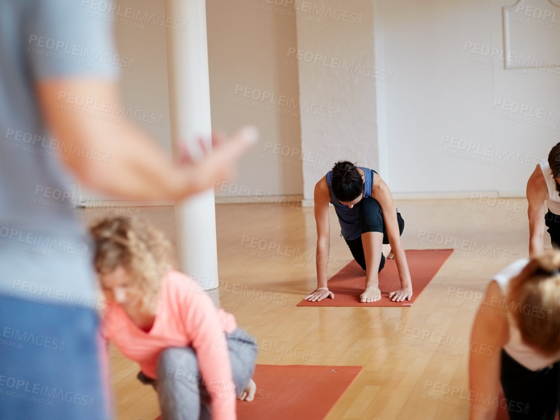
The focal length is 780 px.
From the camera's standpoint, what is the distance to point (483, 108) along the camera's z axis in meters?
8.80

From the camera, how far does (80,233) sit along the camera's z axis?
0.68m

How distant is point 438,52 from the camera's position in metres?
8.87

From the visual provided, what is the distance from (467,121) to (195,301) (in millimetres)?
7224

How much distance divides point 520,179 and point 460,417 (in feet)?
20.9

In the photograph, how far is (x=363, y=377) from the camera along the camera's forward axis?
3.25 meters

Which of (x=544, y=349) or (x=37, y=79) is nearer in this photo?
(x=37, y=79)

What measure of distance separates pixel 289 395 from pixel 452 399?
63 centimetres

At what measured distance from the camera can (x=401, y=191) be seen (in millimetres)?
9285

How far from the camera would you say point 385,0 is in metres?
8.95

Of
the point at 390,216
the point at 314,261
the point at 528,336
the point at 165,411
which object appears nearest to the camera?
the point at 528,336

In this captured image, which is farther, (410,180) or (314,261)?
(410,180)

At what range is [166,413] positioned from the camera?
212cm

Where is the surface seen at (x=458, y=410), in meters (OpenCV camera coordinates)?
(0.65, 0.73, 2.86)

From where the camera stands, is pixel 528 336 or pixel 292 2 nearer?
pixel 528 336

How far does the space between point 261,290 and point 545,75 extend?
504 cm

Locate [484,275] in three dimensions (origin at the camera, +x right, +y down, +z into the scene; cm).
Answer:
(132, 42, 504)

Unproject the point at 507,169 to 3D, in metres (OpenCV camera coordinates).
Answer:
(2.57, -0.45, 8.80)

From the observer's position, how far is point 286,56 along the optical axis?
9434 mm

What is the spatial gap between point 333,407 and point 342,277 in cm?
231

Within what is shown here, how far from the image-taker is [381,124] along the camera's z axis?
29.7 feet

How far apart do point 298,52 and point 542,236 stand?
18.5 ft

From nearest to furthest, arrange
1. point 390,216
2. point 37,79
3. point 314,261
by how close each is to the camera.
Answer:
point 37,79
point 390,216
point 314,261
